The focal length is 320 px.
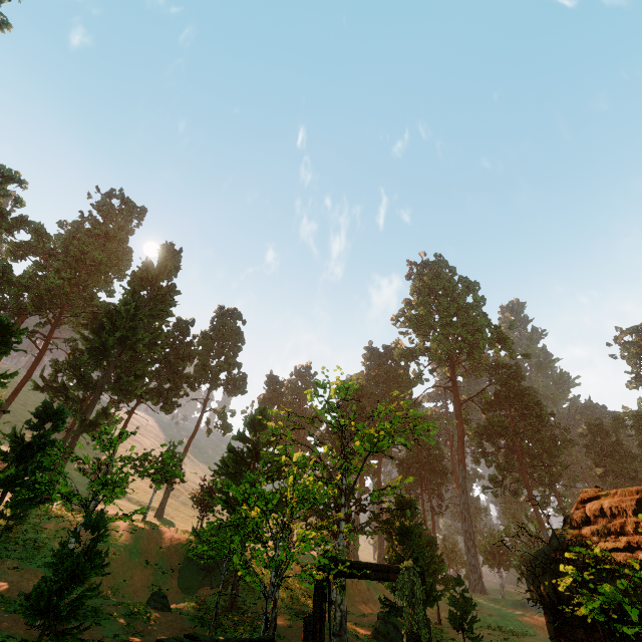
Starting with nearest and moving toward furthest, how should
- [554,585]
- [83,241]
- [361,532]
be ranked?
1. [554,585]
2. [361,532]
3. [83,241]

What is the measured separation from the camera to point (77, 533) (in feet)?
29.8

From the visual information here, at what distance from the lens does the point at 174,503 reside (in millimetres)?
49938

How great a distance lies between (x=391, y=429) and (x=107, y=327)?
109 ft

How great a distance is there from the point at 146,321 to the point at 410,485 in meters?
48.5

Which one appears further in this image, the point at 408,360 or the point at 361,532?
the point at 408,360

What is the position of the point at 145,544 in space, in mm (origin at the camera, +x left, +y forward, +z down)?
(13735, 25188, 17513)

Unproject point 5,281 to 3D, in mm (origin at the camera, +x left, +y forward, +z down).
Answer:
(29054, 29562, -3649)

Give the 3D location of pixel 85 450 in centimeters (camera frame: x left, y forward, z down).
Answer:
(4042, 5516, 2232)

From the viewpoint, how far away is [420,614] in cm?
958

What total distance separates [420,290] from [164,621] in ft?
185

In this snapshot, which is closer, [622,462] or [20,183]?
[20,183]

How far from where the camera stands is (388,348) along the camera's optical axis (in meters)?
63.9

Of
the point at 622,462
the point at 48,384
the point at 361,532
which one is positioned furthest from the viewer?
the point at 622,462

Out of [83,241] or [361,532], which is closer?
[361,532]

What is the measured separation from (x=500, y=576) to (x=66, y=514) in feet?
173

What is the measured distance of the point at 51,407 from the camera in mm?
20391

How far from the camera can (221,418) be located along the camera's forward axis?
154 ft

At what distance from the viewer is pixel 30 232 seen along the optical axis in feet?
123

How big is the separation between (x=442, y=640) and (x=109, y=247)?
4958cm

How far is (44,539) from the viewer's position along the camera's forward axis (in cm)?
2233

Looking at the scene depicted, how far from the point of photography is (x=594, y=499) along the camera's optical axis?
11.7 metres

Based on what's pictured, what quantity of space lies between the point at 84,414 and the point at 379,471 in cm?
4153
